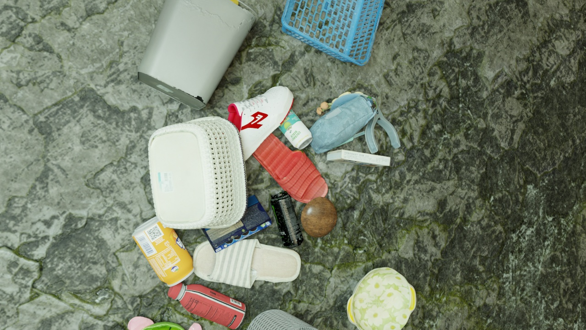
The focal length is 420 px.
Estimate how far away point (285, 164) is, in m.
1.024
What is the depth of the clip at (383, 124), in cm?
118.3
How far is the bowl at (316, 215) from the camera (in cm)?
108.0
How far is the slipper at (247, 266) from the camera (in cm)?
100.5
